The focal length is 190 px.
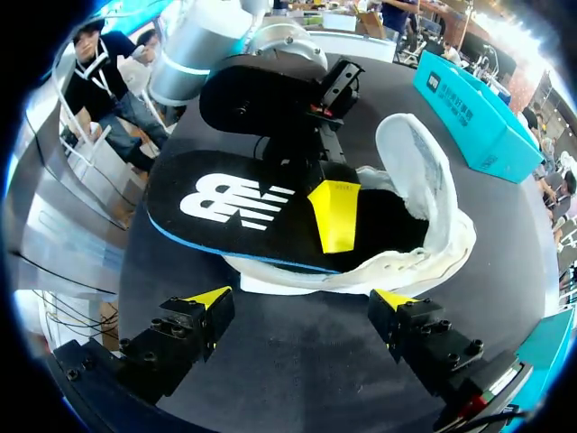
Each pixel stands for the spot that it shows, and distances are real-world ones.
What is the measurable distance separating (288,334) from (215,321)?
0.397ft

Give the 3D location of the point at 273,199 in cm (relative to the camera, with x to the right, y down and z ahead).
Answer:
(-1.5, -1.2, 10.1)

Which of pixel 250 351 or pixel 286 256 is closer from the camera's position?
pixel 286 256

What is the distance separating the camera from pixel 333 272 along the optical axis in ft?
0.35

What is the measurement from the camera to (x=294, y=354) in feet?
0.54

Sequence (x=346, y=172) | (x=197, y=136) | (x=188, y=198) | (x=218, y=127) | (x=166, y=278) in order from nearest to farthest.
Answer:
1. (x=188, y=198)
2. (x=346, y=172)
3. (x=218, y=127)
4. (x=166, y=278)
5. (x=197, y=136)

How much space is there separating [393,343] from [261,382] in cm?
16.9

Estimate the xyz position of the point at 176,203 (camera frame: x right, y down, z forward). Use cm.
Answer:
(-6.0, -0.9, 7.7)

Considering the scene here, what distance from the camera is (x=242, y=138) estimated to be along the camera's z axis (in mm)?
290

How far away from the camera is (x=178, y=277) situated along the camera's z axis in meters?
0.20

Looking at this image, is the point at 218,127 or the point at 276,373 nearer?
the point at 218,127

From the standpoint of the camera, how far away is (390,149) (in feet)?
0.35

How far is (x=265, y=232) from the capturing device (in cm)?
9.2

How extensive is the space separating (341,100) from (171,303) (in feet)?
0.52

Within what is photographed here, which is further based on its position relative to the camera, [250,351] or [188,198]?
[250,351]

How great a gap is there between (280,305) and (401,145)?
18.3cm

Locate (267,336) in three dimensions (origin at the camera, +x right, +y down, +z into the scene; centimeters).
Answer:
(-3.6, 12.2, 17.4)

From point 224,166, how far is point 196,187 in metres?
0.02

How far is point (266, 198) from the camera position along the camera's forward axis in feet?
0.33

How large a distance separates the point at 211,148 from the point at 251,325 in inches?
11.05

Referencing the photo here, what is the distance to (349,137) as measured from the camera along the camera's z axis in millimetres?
287

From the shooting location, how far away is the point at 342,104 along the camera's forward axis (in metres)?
0.11

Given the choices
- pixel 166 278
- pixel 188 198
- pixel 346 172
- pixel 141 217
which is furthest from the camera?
pixel 141 217
